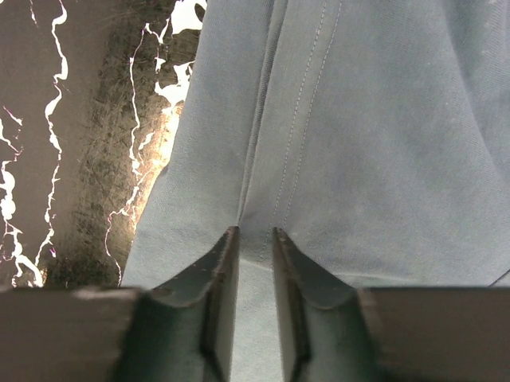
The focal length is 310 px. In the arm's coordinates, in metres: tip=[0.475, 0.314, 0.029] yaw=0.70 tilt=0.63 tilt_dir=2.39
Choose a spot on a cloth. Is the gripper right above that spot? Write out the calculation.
Cloth: pixel (344, 123)
Spot straight below the gripper: (255, 229)
Error right in the picture ≈ 0.040 m
Error up in the picture ≈ 0.051 m
Picture right, in the arm's axes = (cos(yaw), sin(yaw)) = (cos(0.70), sin(0.70)) = (0.765, 0.644)
Picture up, in the arm's axes = (-sin(yaw), cos(yaw)) = (-0.644, 0.765)
Move = error right × picture right + error up × picture up = 0.040 × (0.765, 0.644) + 0.051 × (-0.644, 0.765) = (-0.002, 0.065) m
Target = tip + move = (0.475, 0.314) + (-0.002, 0.065) = (0.473, 0.379) m
Length of the move = √((-0.002)² + 0.065²) = 0.065 m
Lined up (within 0.02 m)? 0.065 ≥ 0.02, so no
